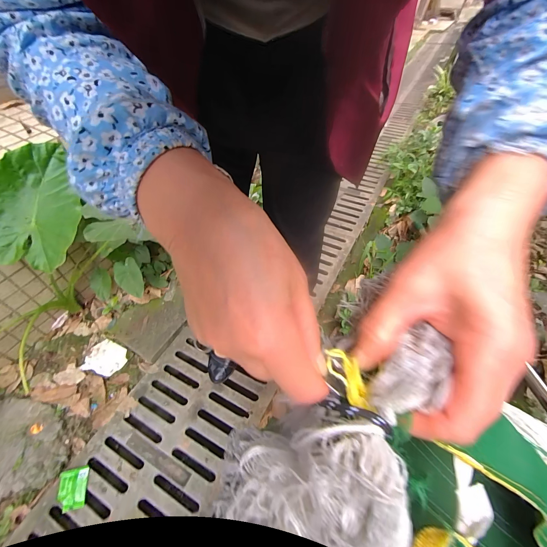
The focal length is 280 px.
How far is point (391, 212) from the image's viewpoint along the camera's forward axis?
1325mm

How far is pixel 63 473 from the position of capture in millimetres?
672

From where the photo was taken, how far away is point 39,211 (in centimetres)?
67.1

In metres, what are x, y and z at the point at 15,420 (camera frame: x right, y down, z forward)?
(-0.687, 0.392, 0.734)

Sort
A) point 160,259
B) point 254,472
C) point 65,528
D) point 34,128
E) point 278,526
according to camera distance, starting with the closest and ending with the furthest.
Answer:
point 278,526
point 254,472
point 65,528
point 34,128
point 160,259

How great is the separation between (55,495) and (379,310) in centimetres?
92.0

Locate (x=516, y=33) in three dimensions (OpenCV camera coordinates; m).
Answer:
(0.157, -0.155, 0.177)

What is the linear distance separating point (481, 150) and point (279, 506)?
222 millimetres

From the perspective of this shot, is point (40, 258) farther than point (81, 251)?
No

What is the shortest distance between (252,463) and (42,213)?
79.6 centimetres

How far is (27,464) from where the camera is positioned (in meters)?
0.679

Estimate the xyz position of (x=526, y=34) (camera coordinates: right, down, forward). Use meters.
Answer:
(0.160, -0.151, 0.174)

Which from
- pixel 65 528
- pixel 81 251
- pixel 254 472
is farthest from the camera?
pixel 81 251

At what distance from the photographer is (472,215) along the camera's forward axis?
148mm

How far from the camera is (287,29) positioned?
285 mm

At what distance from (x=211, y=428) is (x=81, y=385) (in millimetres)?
410

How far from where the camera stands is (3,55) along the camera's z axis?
7.42 inches

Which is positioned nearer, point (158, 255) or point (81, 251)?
point (81, 251)

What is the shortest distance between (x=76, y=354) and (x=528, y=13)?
110.0 centimetres

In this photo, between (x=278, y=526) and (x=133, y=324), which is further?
(x=133, y=324)

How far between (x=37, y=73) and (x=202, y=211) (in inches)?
6.56

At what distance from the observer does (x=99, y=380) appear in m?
0.826

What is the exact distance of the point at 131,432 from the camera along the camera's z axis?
0.740 metres
